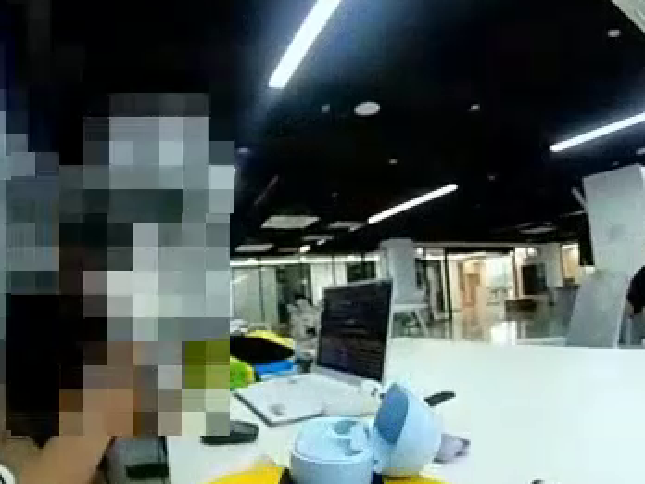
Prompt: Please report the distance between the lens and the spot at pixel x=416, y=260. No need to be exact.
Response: Estimated at 18 ft.

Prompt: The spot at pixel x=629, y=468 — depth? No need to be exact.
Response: The spot at pixel x=629, y=468 sits about 1 ft away.

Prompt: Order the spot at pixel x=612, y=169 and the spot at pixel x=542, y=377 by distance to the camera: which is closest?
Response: That's the spot at pixel x=542, y=377.

